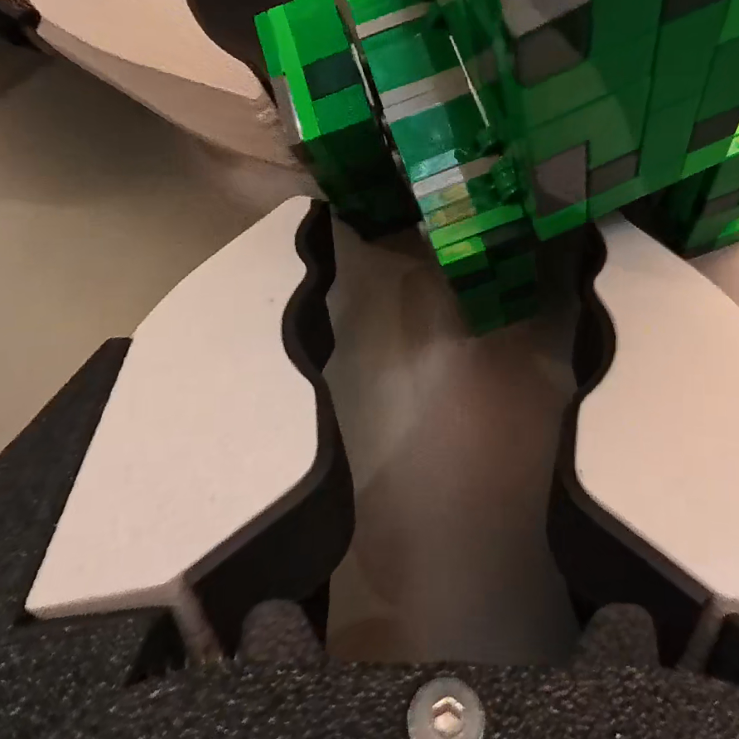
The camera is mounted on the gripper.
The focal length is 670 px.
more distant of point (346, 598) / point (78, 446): Point (346, 598).
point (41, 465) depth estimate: 3.2 in.
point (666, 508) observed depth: 2.7 in.
